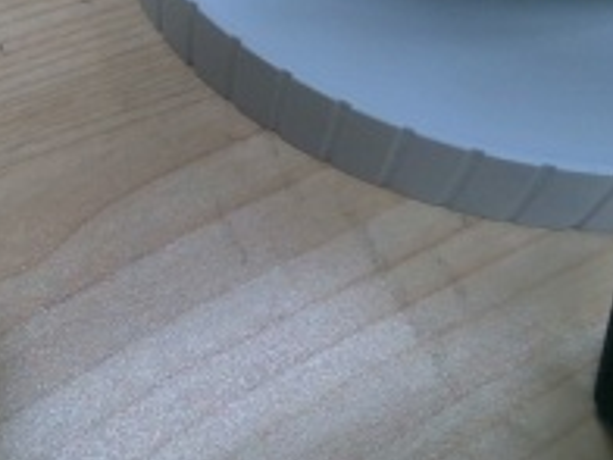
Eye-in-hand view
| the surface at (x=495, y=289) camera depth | 14.7 centimeters |
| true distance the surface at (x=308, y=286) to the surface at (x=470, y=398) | 3.7 centimeters |
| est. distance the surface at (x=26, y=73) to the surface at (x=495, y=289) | 11.6 centimeters |
